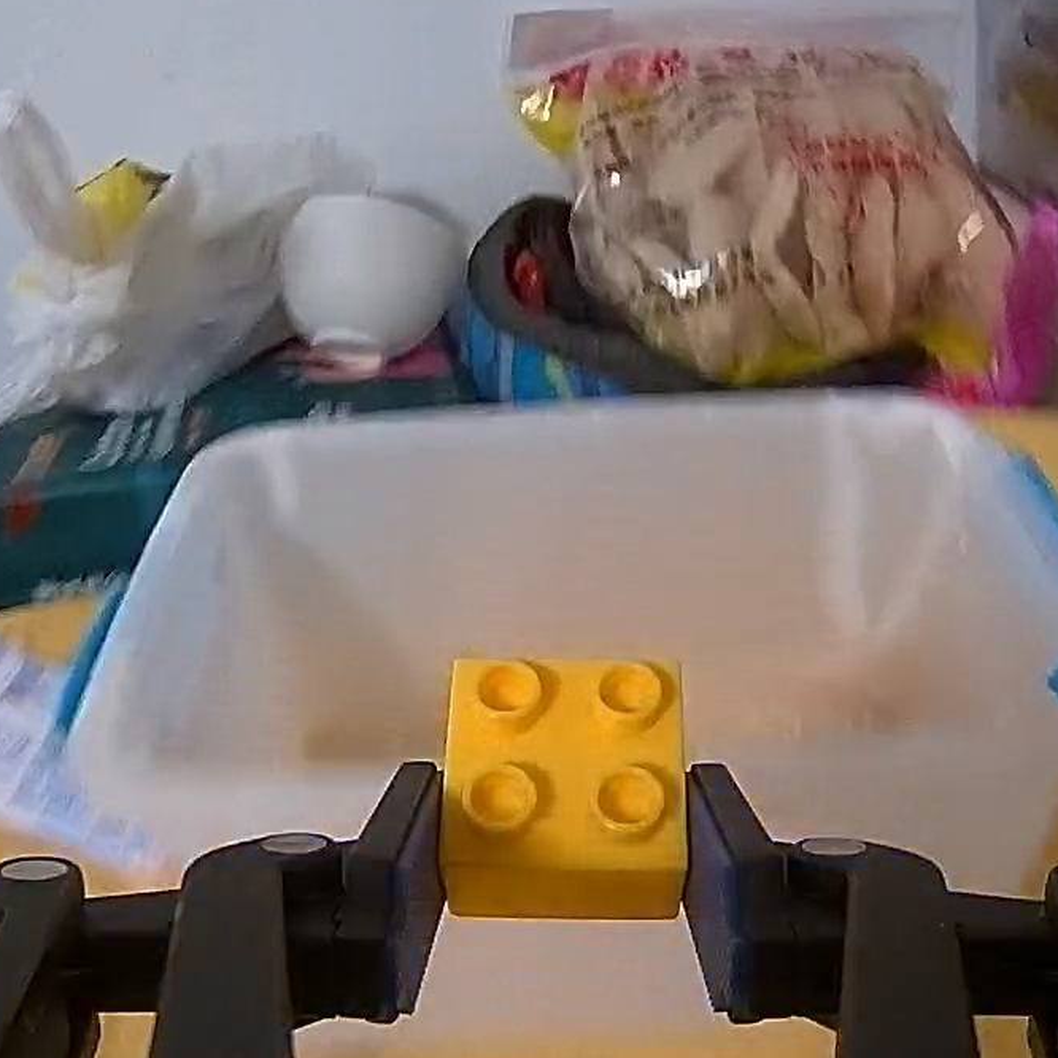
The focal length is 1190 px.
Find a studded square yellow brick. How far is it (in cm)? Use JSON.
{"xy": [564, 791], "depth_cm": 13.6}
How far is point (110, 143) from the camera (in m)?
0.631
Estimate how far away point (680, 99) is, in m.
0.599
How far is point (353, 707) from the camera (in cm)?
46.0
